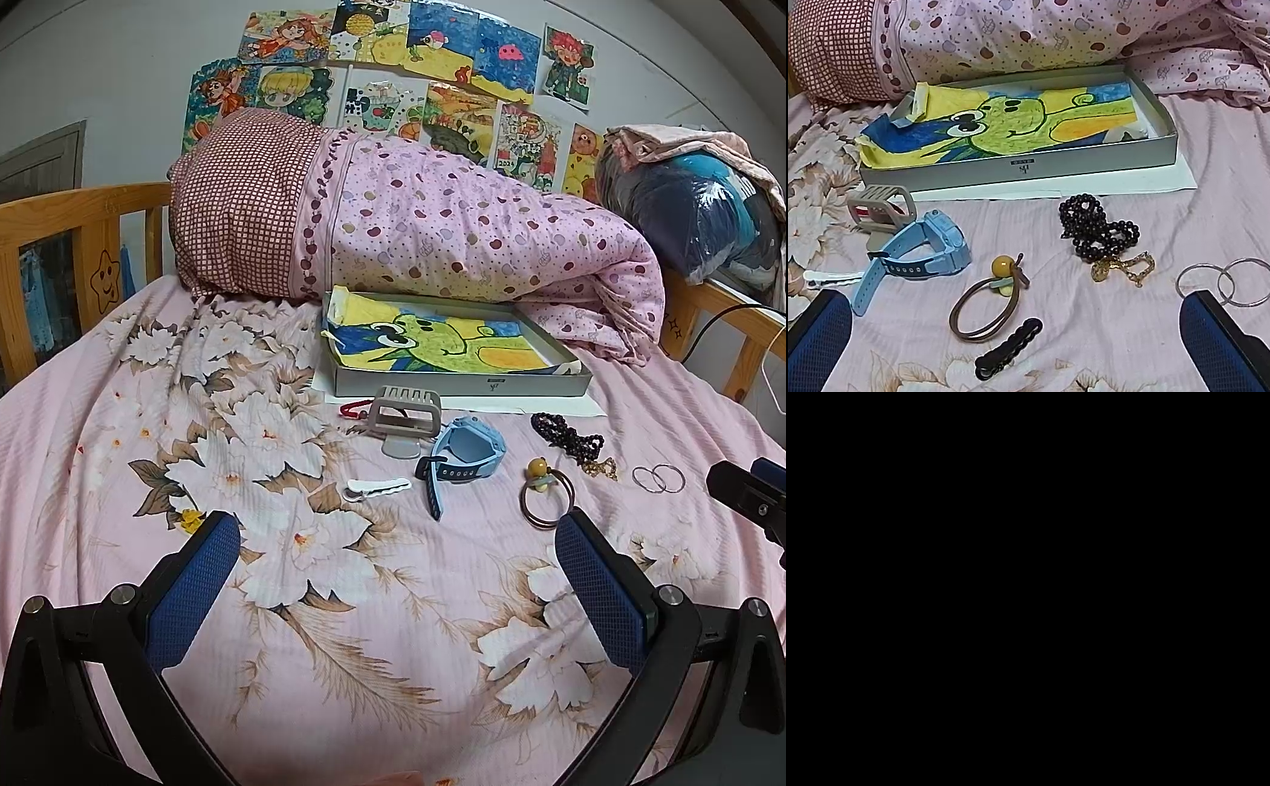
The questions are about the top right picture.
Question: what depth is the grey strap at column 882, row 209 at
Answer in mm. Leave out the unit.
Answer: 336

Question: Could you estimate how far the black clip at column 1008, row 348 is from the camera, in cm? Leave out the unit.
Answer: 23.7

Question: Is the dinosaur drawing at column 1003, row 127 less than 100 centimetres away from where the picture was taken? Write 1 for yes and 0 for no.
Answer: 1

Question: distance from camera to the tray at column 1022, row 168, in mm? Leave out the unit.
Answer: 396

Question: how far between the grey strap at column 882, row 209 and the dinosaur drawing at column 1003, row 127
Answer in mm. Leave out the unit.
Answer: 230

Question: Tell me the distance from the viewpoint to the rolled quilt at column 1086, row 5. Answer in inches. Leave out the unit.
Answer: 18.4

